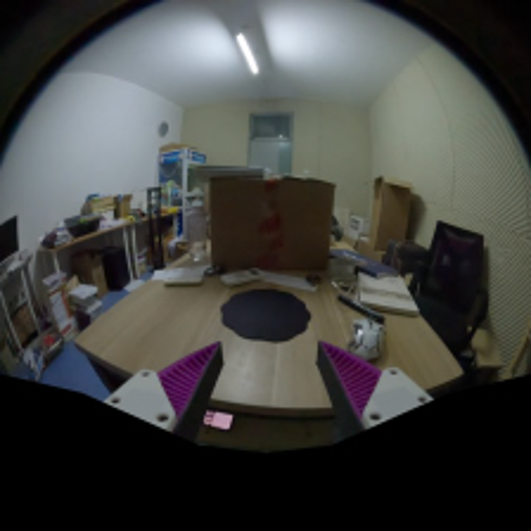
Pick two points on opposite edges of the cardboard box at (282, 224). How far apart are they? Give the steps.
True size ≈ 39.6 cm
Edges: (212, 224), (330, 224)
Apparent size = 330 − 212 = 118 px
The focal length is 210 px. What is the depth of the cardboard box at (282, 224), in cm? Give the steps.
Depth = focal length × true size / apparent size = 210 × 39.6 / 118 = 70.5 cm
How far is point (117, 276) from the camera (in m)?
1.851
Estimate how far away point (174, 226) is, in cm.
317.1
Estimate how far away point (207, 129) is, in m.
3.529
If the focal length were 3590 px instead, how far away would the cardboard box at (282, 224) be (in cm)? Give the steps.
Depth = focal length × true size / apparent size = 3590 × 39.6 / 118 = 1204.8 cm
